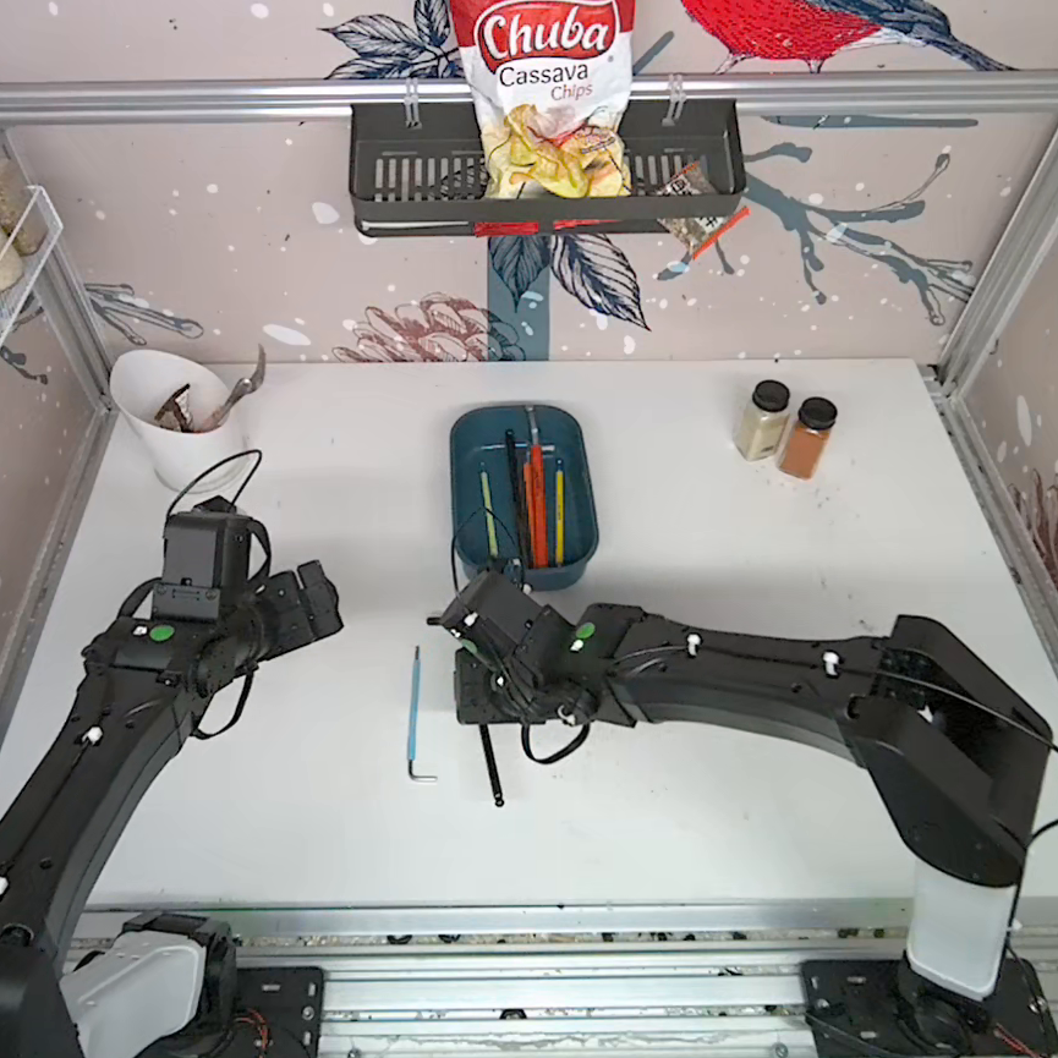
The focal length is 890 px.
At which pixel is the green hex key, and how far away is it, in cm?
(489, 502), 109.2 cm
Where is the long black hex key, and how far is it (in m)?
(509, 433), 1.133 m
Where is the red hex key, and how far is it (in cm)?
(538, 461), 110.7 cm
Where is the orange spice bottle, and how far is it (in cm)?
(804, 455), 110.0 cm
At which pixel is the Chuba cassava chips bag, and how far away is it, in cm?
(547, 53), 82.3 cm
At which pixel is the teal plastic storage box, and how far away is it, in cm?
(483, 492), 110.0 cm
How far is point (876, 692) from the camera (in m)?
0.50
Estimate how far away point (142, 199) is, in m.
1.08
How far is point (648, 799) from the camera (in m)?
0.87
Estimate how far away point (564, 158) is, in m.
0.88
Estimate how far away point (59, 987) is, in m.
0.42
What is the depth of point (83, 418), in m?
1.25
